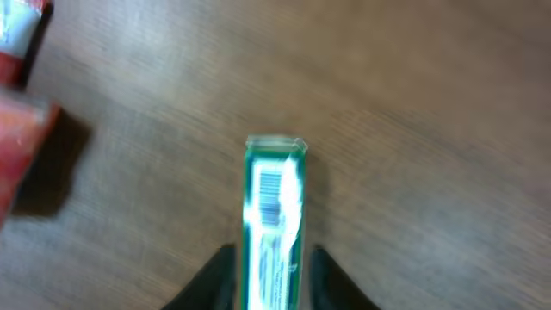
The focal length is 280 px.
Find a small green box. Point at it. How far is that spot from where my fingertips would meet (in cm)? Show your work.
Where the fingertips would meet: at (272, 256), depth ≈ 9.5 cm
Small green box: at (276, 153), depth ≈ 11.1 cm
Forward = object depth - fingertip depth = 11.1 - 9.5 = 1.6 cm
Right of the fingertips ≈ 0.2 cm
Down from the fingertips ≈ -3.5 cm
Straight-line distance = √(forward² + right² + down²) = √(1.6² + 0.2² + (-3.5)²) = 3.9 cm
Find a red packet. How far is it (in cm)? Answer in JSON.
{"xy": [29, 113], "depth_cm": 12.2}
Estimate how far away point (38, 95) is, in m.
0.14
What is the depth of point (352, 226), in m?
0.15
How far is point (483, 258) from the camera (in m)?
0.15
